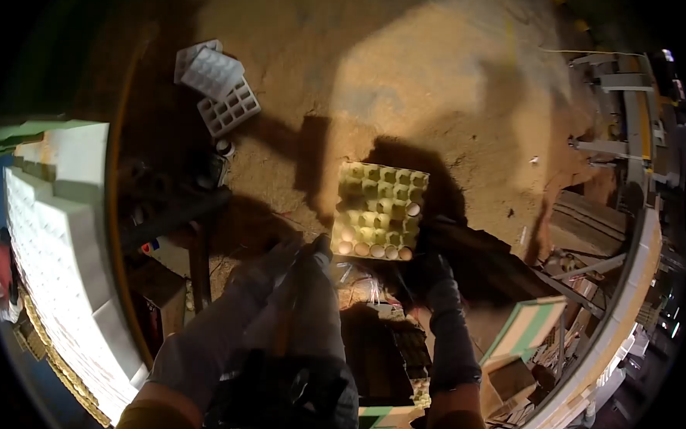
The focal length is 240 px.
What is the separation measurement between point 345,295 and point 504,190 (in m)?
0.987

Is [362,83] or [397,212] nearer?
[397,212]

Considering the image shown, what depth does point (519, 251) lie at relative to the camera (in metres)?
1.132

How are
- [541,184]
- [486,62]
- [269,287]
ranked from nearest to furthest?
1. [269,287]
2. [486,62]
3. [541,184]

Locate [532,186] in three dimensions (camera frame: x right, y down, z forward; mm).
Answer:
(1071, -144, 1006)

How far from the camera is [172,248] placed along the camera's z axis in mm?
1038

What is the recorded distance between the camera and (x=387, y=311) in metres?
1.139

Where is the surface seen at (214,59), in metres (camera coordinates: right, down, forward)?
(-0.544, -0.650, 0.730)

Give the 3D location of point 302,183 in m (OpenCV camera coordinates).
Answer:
(-0.177, -0.133, 1.011)

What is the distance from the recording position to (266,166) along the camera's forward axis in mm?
990

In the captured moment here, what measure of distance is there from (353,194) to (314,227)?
38.3 centimetres

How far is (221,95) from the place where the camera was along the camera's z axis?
804 mm

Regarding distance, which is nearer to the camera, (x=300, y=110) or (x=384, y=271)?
(x=300, y=110)

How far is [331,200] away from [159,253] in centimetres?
105.6

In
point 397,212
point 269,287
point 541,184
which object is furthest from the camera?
point 541,184

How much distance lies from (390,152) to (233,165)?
0.704 metres

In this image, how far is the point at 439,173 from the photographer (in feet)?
3.307

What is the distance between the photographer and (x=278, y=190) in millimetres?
1021

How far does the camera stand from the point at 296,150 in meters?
0.991

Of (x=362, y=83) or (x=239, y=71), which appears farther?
(x=362, y=83)

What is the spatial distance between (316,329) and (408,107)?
3.092 feet

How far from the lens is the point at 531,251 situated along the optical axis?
1.144m

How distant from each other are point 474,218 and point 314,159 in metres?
0.817
